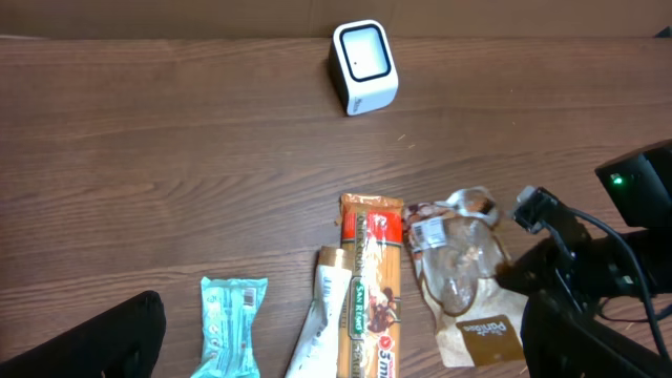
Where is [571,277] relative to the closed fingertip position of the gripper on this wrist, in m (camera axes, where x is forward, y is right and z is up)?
(0.251, 0.241, -0.056)

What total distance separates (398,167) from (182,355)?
1.353ft

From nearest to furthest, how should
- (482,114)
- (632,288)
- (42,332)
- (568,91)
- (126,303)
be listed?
(126,303)
(632,288)
(42,332)
(482,114)
(568,91)

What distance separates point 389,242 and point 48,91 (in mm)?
554

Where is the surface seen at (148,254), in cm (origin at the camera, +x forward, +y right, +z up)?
(46.1, -25.7, -8.8)

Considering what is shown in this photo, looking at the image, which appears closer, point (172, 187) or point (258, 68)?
point (172, 187)

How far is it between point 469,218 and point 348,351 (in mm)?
278

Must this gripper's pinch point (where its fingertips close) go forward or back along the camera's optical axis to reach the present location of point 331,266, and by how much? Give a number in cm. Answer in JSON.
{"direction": "forward", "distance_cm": 35.0}

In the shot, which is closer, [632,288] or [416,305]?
[632,288]

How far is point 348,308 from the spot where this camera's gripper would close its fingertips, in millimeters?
384

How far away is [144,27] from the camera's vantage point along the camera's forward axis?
0.554 metres

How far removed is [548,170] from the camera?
0.619 m

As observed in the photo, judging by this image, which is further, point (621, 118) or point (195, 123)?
point (621, 118)

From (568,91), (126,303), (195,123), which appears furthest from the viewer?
(568,91)

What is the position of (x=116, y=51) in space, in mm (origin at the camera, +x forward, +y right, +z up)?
(545, -357, 223)

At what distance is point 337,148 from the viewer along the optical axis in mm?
560

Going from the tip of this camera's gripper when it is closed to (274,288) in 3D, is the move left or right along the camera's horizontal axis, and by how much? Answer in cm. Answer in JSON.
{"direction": "left", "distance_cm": 8.7}

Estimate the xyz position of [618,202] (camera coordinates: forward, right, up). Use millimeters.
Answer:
(304, 254, -11)

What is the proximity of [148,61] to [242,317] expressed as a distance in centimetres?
43.2

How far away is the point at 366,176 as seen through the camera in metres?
0.552

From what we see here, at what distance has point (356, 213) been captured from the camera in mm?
504

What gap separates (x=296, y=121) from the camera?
1.843 feet

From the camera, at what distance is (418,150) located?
584 millimetres

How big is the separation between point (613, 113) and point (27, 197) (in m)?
1.028

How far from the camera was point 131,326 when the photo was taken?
0.265ft

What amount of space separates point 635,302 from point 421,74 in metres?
0.533

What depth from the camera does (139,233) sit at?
46.7 cm
